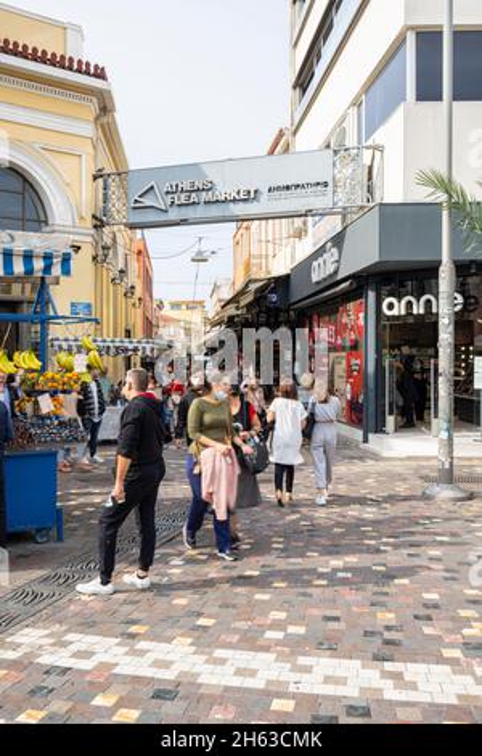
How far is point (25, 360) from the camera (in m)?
8.156
